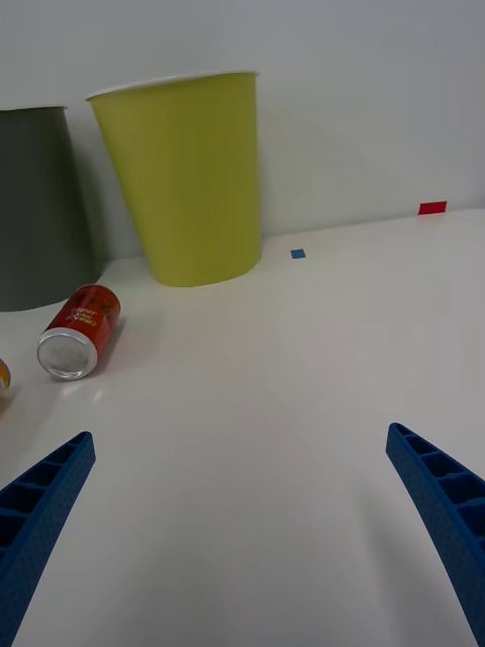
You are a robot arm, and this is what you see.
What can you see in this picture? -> A yellow-green bin, a dark grey bin, a red can, part of an orange object at the left edge, small blue and red patches, and blue gripper fingers over a white surface.
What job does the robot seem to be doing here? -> Possibly sorting items into bins
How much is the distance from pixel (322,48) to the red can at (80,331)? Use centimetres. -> 49.2 centimetres.
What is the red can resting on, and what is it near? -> The red can is lying on the white surface, in front of the two bins.
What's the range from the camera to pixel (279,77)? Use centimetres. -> 54.4 centimetres.
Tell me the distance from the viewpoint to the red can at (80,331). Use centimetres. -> 33.8 centimetres.
